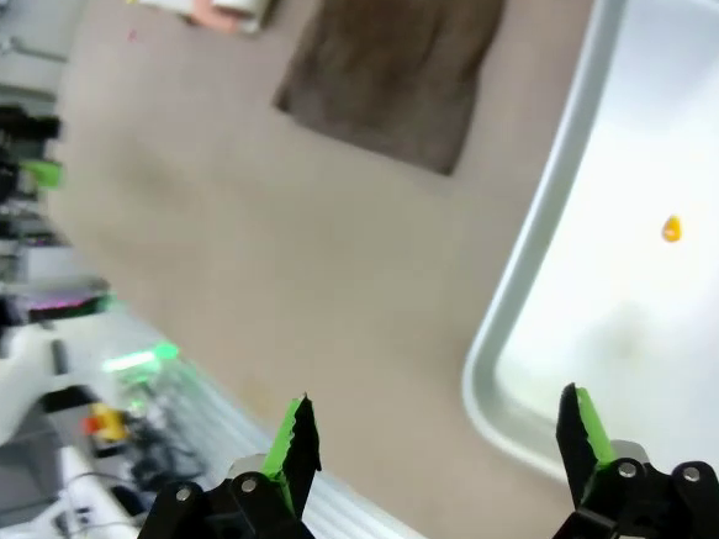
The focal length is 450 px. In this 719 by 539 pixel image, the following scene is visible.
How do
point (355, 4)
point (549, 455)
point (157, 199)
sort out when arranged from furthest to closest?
point (157, 199) > point (355, 4) > point (549, 455)

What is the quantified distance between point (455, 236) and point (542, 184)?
0.07m

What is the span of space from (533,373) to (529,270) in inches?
2.72

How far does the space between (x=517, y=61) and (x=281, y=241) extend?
0.24m

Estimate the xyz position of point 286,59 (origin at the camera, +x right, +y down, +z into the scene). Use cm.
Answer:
(-6.4, -18.6, 36.7)

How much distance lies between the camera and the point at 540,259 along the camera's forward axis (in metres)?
0.27

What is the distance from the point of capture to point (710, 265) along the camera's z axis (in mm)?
216

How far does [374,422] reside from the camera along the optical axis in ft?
1.13

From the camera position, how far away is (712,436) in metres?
0.21

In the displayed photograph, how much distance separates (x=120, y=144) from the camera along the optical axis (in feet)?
1.68

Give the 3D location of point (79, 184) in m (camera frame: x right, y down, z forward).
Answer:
(-0.422, -0.130, 0.582)

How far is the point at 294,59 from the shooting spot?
0.35 metres

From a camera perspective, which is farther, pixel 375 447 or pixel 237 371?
pixel 237 371

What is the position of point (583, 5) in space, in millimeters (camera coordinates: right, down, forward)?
(153, -179, 242)

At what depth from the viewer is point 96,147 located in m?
0.55

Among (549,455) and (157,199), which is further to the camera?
(157,199)

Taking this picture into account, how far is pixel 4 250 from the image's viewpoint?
170.3cm

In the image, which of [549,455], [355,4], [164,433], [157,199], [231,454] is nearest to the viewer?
[549,455]

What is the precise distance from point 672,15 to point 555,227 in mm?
175

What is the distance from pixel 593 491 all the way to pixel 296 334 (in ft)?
1.04

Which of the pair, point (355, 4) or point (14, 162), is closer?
point (14, 162)

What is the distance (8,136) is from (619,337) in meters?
0.51

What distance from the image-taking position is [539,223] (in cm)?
25.7
